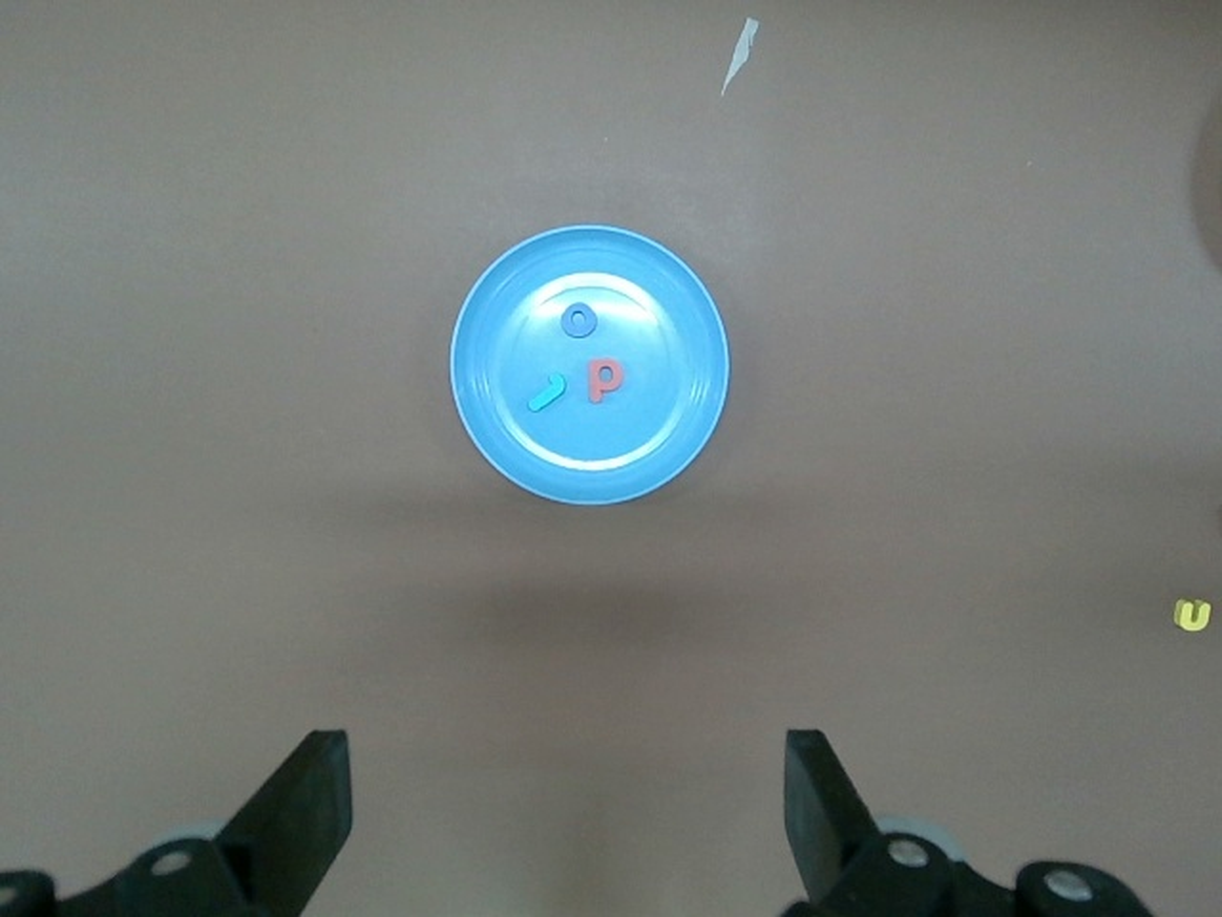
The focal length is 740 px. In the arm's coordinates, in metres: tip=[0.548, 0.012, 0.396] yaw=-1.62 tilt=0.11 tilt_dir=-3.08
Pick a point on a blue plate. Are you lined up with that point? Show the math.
Blue plate: pixel (587, 354)
Spot straight below the gripper: (596, 447)
Error right in the picture ~ -0.005 m
Error up in the picture ~ 0.069 m
Picture right, in the arm's axes = (cos(yaw), sin(yaw)) = (cos(-1.62), sin(-1.62)) = (-0.049, -0.999)
Picture up, in the arm's axes = (-sin(yaw), cos(yaw)) = (0.999, -0.049)
Move = error right * picture right + error up * picture up = -0.005 * (-0.049, -0.999) + 0.069 * (0.999, -0.049) = (0.069, 0.002) m
Goal = tip + move = (0.548, 0.012) + (0.069, 0.002) = (0.617, 0.014) m
Distance to move = sqrt(0.069**2 + 0.002**2) = 0.069 m
Lined up (within 0.02 m)? 0.069 >= 0.02, so no
